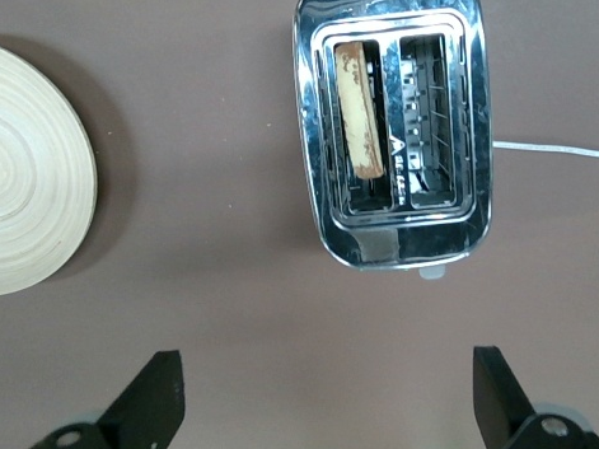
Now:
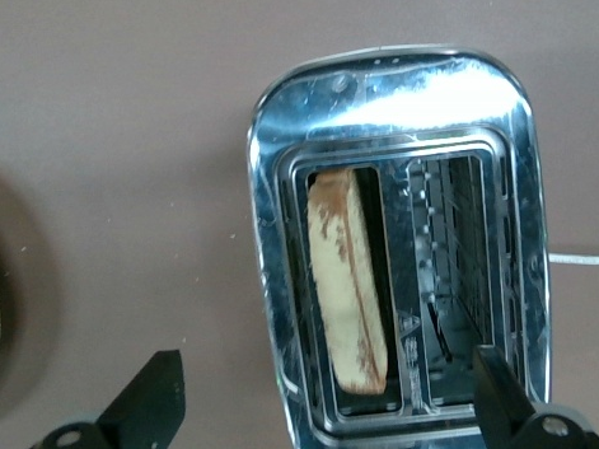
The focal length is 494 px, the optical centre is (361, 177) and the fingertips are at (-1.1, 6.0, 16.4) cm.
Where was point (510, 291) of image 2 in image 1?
[465, 128]
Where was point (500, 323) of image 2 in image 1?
[458, 148]
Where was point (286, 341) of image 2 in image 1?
[317, 156]
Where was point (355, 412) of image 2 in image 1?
[361, 210]
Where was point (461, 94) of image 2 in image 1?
out of view
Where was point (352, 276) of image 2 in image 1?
[362, 93]
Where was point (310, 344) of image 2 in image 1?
[332, 163]
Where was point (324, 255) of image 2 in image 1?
[345, 80]
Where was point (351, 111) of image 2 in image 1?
[362, 1]
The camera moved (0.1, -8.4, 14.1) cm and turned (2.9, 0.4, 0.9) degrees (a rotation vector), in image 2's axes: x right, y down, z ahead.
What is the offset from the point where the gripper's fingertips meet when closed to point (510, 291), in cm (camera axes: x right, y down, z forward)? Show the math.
In image 1: (465, 128)
Lens distortion: small
Without the rotation = (465, 128) rotated by (-2.9, -0.4, -0.9) degrees = (460, 152)
Shift in y = 152 − 291 = -139 px
Pixels from centre = 152 − 177 = -25 px
Depth = (focal length × move down − pixels from centre × move ahead) ÷ shift = (494 × (-8.4) − (-25) × 14.1) ÷ (-139) = (-4149.6 − (-352.5)) ÷ (-139) = -3797.1 ÷ (-139) = 27.3 cm
Right of the camera = (x − centre x) × depth ÷ focal length = (510 − 361) × 27.3 ÷ 494 = 8.2 cm
Down from the camera = (y − centre y) × depth ÷ focal length = (291 − 177) × 27.3 ÷ 494 = 6.3 cm
Offset = (right, down, depth) − fingertips = (8.2, 6.3, 27.3) − (-1.1, 6.0, 16.4) = (9.3, 0.3, 10.9) cm
Would the fingertips close on that exact spot? no
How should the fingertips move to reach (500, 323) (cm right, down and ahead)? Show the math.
In image 1: (458, 148)
Lens distortion: small
Without the rotation = (458, 148) rotated by (-2.9, -0.4, -0.9) degrees = (454, 172)
Shift in y = 172 − 323 = -151 px
Pixels from centre = 172 − 177 = -5 px
Depth = (focal length × move down − pixels from centre × move ahead) ÷ shift = (494 × (-8.4) − (-5) × 14.1) ÷ (-151) = (-4149.6 − (-70.5)) ÷ (-151) = -4079.1 ÷ (-151) = 27.0 cm
Right of the camera = (x − centre x) × depth ÷ focal length = (500 − 361) × 27.0 ÷ 494 = 7.6 cm
Down from the camera = (y − centre y) × depth ÷ focal length = (323 − 177) × 27.0 ÷ 494 = 8.0 cm
Offset = (right, down, depth) − fingertips = (7.6, 8.0, 27.0) − (-1.1, 6.0, 16.4) = (8.7, 2.0, 10.6) cm
Would the fingertips close on that exact spot? no
